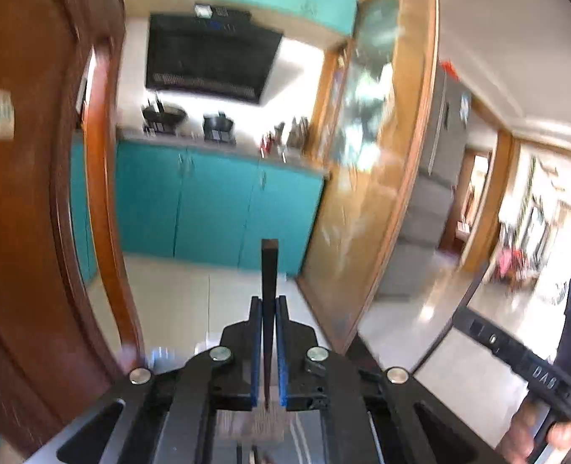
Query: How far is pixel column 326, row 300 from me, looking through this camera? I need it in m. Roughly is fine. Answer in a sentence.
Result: The camera is separated from pixel column 326, row 300 by 1.5 metres.
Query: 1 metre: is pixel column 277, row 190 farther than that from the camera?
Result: Yes
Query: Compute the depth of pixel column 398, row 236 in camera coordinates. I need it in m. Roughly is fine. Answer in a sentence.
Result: In camera coordinates, pixel column 398, row 236 has a depth of 1.8 metres.
